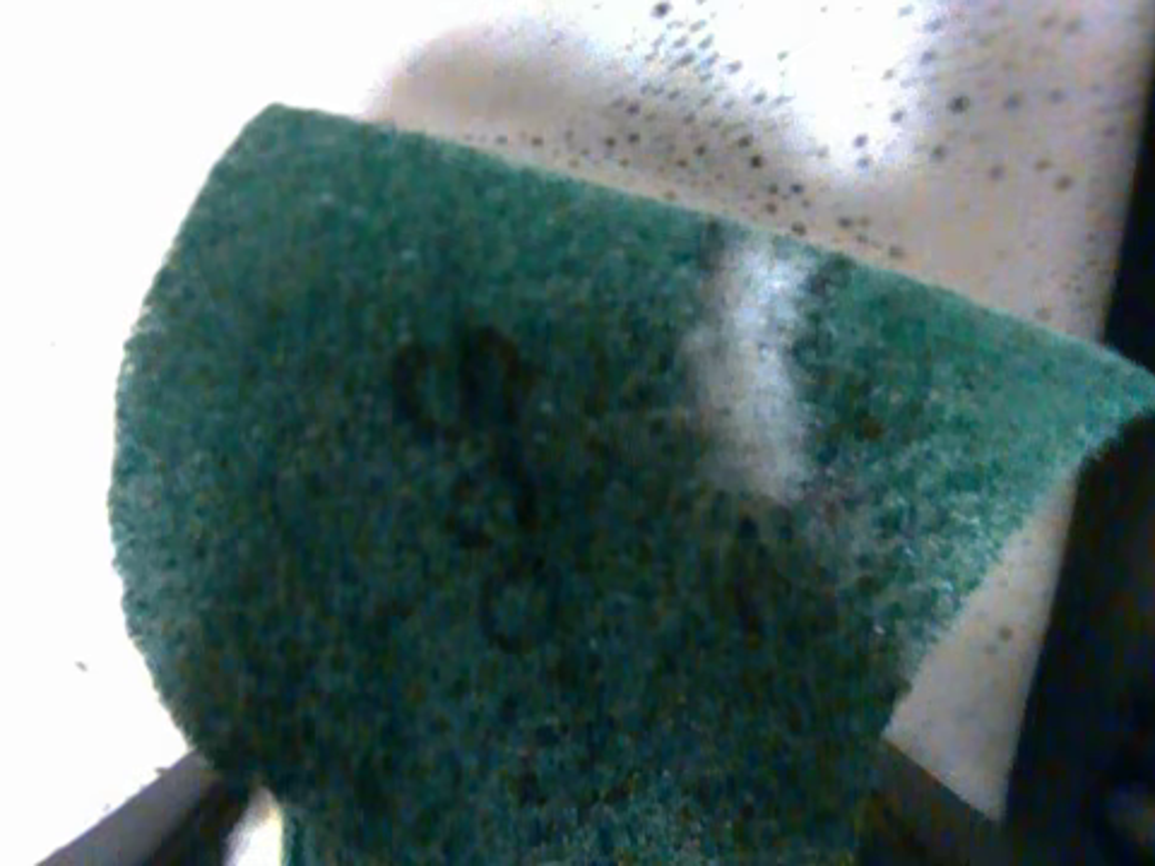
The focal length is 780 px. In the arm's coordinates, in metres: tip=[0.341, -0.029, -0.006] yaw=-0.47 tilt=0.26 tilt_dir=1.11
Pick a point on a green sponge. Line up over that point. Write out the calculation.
Green sponge: at (571, 554)
Where the gripper would land: (539, 699)
Offset right in the picture ≈ 0.003 m
Offset up in the picture ≈ 0.028 m
Picture right, in the arm's axes = (cos(yaw), sin(yaw)) = (cos(-0.47), sin(-0.47)) = (0.892, -0.453)
Picture up, in the arm's axes = (-sin(yaw), cos(yaw)) = (0.453, 0.892)
Move = offset right × picture right + offset up × picture up = 0.003 × (0.892, -0.453) + 0.028 × (0.453, 0.892) = (0.015, 0.024) m
New position = tip + move = (0.341, -0.029) + (0.015, 0.024) = (0.356, -0.005) m
Length of the move = √(0.015² + 0.024²) = 0.028 m
Lined up before moving (within 0.02 m)? 0.028 ≥ 0.02, so no
